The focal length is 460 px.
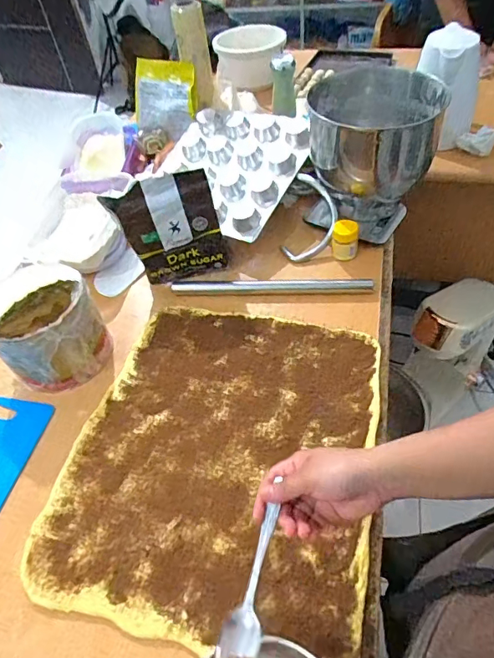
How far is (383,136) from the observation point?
27.43 inches

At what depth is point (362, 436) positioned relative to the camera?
61.4cm

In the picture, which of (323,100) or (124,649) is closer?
(124,649)

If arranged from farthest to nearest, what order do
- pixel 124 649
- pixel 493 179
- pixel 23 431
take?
pixel 493 179 → pixel 23 431 → pixel 124 649

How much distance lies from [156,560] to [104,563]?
63 mm

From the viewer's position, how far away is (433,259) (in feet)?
4.508

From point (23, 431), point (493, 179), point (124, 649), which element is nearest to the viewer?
point (124, 649)

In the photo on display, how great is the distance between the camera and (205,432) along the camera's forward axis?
25.16 inches

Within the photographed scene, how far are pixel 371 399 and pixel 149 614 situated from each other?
377mm

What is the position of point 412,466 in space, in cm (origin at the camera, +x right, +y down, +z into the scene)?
(14.6, 12.1, 40.8)

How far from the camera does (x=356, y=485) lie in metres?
0.420

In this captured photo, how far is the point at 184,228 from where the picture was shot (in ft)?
2.478

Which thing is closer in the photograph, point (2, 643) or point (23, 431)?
point (2, 643)

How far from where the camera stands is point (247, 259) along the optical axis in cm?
83.4

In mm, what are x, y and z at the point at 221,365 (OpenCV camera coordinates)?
(-38, 56, 709)

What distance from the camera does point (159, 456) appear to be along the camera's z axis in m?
0.625

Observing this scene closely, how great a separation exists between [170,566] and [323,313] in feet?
1.424

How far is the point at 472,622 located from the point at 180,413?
1.411ft

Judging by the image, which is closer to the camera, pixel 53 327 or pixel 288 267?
pixel 53 327

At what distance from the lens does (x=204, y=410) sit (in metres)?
0.665

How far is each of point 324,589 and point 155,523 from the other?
210mm

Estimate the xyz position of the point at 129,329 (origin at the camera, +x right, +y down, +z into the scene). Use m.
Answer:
(-0.199, 0.001, 0.794)

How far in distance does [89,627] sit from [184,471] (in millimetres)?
192
